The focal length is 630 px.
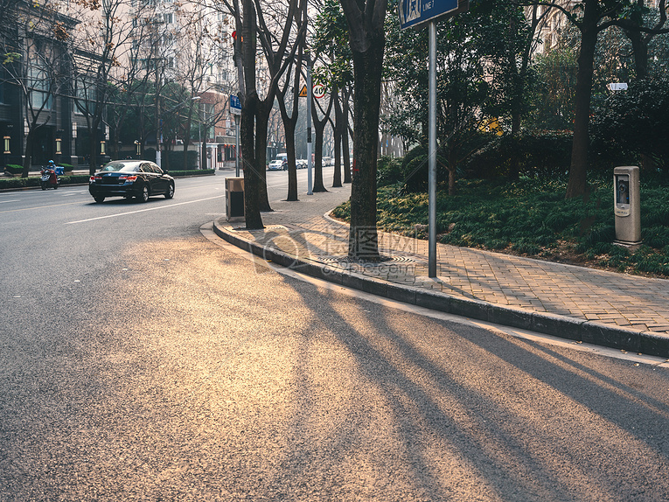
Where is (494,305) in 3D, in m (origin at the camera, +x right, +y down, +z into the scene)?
(1.56, 0.53, 6.14)

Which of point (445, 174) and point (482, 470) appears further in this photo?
point (445, 174)

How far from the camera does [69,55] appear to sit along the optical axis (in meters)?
37.9

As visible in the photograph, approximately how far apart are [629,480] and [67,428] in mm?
2936

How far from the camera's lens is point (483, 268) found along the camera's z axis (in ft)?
27.5

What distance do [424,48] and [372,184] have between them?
7.64 m

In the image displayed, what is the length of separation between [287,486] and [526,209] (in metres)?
9.72

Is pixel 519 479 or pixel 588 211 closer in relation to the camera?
pixel 519 479

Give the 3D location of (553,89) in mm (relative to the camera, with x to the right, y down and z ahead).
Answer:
(11421, -8428, 32820)

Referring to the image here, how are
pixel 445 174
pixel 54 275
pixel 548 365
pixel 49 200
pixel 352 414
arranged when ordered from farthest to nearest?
pixel 49 200, pixel 445 174, pixel 54 275, pixel 548 365, pixel 352 414

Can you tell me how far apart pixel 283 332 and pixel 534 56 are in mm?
31911

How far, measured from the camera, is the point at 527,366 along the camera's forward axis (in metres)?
4.72

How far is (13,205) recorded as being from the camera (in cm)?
1894

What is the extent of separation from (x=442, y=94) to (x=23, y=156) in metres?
43.7

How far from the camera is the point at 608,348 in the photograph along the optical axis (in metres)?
5.25

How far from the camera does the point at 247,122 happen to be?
42.7 ft

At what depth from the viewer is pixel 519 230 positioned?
1057 cm

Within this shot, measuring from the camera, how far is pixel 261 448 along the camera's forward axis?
3.29 metres

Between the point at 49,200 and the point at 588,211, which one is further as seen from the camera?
the point at 49,200

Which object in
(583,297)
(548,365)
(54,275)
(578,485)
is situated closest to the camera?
(578,485)

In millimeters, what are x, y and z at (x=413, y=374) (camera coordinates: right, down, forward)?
(565, 889, 4514)

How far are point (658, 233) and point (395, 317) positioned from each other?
4.98 meters

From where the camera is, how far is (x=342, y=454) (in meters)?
3.23
